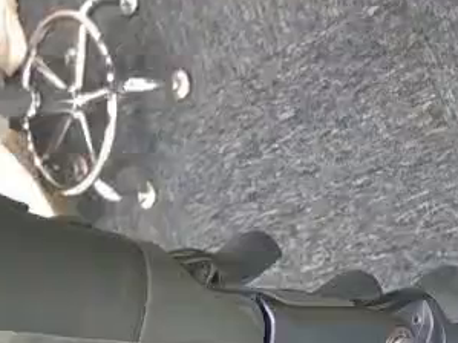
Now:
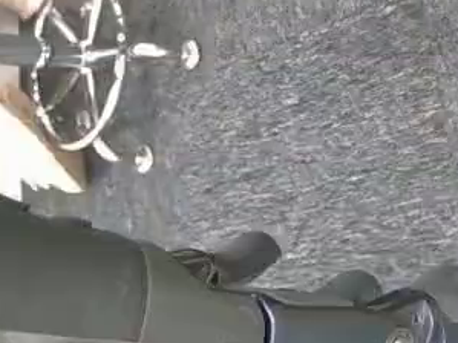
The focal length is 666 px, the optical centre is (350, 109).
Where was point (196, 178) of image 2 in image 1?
[201, 205]
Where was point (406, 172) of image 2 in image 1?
[411, 166]
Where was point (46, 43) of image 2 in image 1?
[35, 92]
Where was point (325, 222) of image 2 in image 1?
[337, 229]
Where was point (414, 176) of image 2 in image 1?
[419, 169]
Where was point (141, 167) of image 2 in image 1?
[145, 203]
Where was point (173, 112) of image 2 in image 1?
[171, 144]
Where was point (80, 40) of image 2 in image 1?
[68, 85]
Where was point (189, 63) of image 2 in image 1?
[180, 93]
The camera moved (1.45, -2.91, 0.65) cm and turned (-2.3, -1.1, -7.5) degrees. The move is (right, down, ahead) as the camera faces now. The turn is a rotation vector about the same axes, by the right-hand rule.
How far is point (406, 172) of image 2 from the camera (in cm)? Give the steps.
Match in image 1: (411, 166)
Lens distortion: small
Corrected for the turn = (411, 166) rotated by (2.3, 1.1, 7.5) degrees = (417, 148)
Parallax in y = 148 - 172 = -24 px
Pixels from centre = 148 - 109 = 39 px
Depth = (focal length * move down - pixels from centre * move ahead) / parallax = (666 * (-2.91) - 39 * 0.65) / (-24) = (-1938.06 - 25.35) / (-24) = -1963.41 / (-24) = 81.8 cm
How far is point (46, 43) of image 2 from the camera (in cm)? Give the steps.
Match in image 1: (35, 92)
Lens distortion: small
Corrected for the turn = (35, 92) rotated by (2.3, 1.1, 7.5) degrees = (56, 26)
Parallax in y = 26 - 43 = -17 px
Pixels from centre = 26 - 109 = -83 px
Depth = (focal length * move down - pixels from centre * move ahead) / parallax = (666 * (-2.91) - (-83) * 0.65) / (-17) = (-1938.06 - (-53.95)) / (-17) = -1884.11 / (-17) = 110.8 cm
